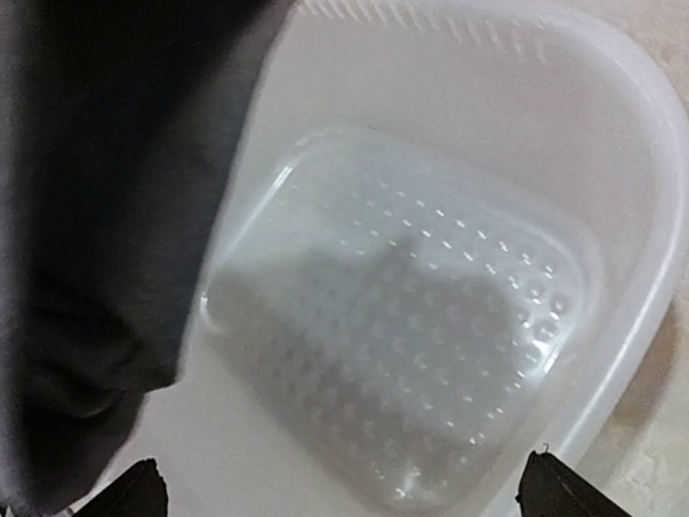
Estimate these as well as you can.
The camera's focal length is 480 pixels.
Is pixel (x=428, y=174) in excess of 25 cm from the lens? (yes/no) yes
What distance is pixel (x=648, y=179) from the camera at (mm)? 139 mm
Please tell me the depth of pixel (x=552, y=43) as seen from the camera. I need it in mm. 165 mm
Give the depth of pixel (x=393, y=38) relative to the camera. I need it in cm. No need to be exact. 25 cm
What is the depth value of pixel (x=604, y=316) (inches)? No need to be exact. 10 in
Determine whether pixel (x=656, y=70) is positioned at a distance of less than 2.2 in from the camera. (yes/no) no
